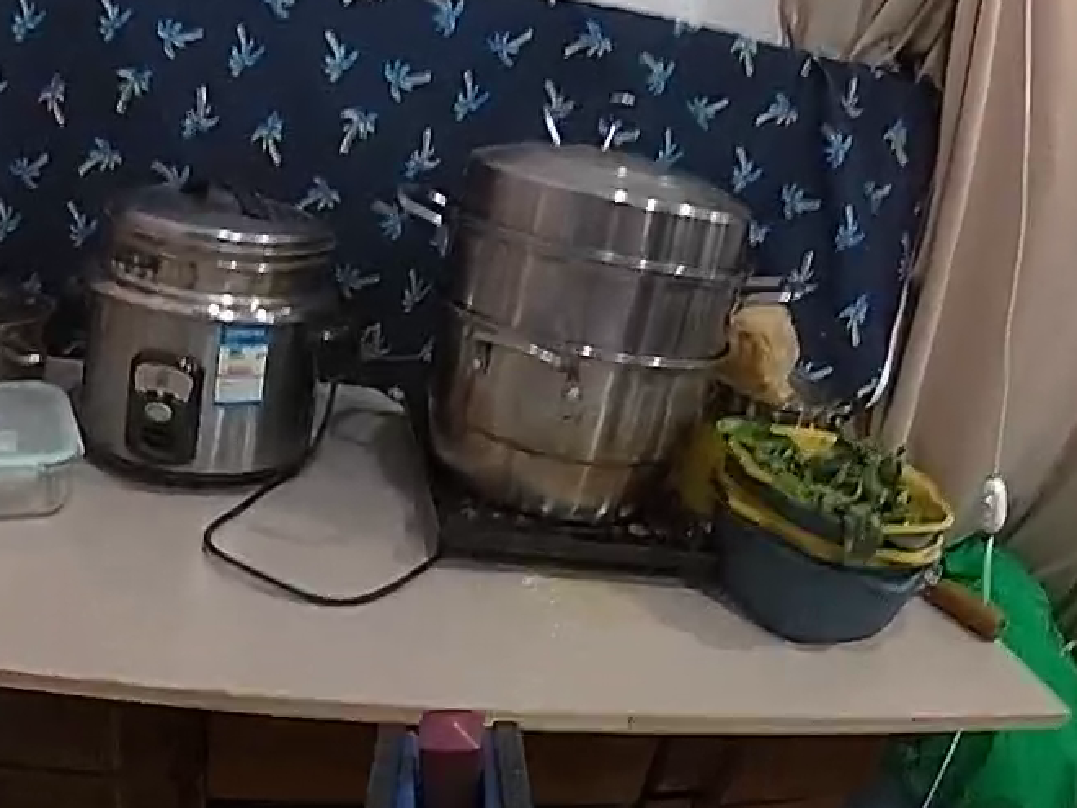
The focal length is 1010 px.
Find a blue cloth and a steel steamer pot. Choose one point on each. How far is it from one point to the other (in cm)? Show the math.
Blue cloth: at (5, 88), depth ≈ 102.2 cm
Steel steamer pot: at (594, 296), depth ≈ 84.0 cm
Offset in the image plane ≈ 70.7 cm
Depth offset = 102.2 - 84.0 = 18.2 cm
Distance = √(offset in the image plane² + depth offset²) = √(70.7² + 18.2²) = 73.0 cm
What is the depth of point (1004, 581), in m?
1.198
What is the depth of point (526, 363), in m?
0.867
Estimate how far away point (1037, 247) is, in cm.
108.8
